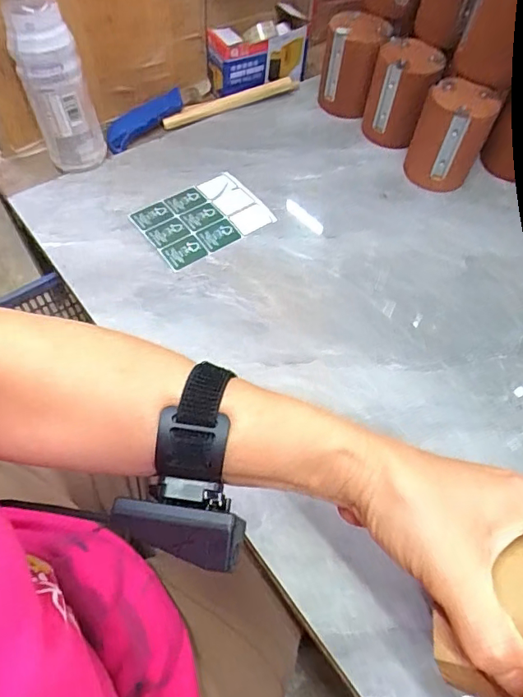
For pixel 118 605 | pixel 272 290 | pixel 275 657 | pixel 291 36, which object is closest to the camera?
pixel 118 605

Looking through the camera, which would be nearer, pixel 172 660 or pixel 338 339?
pixel 172 660

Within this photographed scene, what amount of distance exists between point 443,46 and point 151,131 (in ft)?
1.264

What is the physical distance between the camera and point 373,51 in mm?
603

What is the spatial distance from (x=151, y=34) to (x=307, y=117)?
0.737ft

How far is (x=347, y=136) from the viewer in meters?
0.665

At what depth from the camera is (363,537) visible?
0.386 m

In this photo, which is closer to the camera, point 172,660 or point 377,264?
point 172,660

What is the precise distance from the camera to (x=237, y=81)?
689 millimetres

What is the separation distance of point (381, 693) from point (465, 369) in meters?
0.280

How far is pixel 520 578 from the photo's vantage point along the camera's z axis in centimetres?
22.9

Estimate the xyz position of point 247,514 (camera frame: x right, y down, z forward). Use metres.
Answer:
(-0.011, 0.133, 0.395)

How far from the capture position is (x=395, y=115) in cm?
61.8

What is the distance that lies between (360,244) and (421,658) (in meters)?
0.397

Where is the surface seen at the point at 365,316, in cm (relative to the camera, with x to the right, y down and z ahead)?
(10.6, -3.3, 50.2)

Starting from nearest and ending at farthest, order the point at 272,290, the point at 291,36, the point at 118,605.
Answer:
1. the point at 118,605
2. the point at 272,290
3. the point at 291,36

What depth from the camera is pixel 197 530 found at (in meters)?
0.258

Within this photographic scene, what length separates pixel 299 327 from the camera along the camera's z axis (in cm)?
48.9

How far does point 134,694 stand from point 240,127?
24.70 inches

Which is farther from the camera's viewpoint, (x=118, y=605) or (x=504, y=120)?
(x=504, y=120)

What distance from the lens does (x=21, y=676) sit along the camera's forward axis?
0.174 metres

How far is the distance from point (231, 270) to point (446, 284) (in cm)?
23.2

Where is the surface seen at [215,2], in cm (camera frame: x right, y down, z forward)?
(-5.9, -44.5, 63.3)
